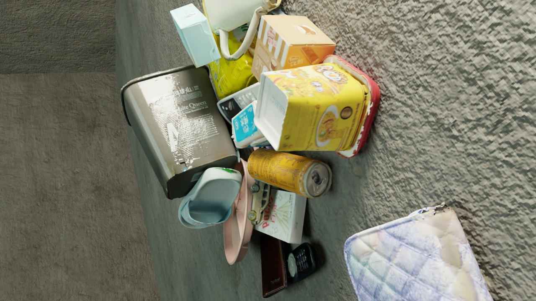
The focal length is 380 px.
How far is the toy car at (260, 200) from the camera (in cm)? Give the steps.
Edge pixels: (261, 181), (256, 224)
True size across the line of sight ≈ 8.0 cm
Size in pixels = √((261 - 256)² + (224 - 181)²) = 43 px
Depth = focal length × true size / size in pixels = 380 × 8.0 / 43 = 70.7 cm
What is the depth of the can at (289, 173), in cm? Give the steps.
Edge pixels: (247, 162), (331, 182)
True size across the line of sight ≈ 13.8 cm
Size in pixels = √((331 - 247)² + (182 - 162)²) = 86 px
Depth = focal length × true size / size in pixels = 380 × 13.8 / 86 = 61.0 cm
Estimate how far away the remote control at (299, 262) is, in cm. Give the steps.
Edge pixels: (301, 243), (301, 280)
True size across the line of sight ≈ 6.3 cm
Size in pixels = 280 - 243 = 37 px
Depth = focal length × true size / size in pixels = 380 × 6.3 / 37 = 64.7 cm
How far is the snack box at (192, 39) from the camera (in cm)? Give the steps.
Edge pixels: (184, 5), (208, 63)
True size across the line of sight ≈ 11.9 cm
Size in pixels = √((208 - 184)² + (63 - 5)²) = 63 px
Depth = focal length × true size / size in pixels = 380 × 11.9 / 63 = 71.8 cm
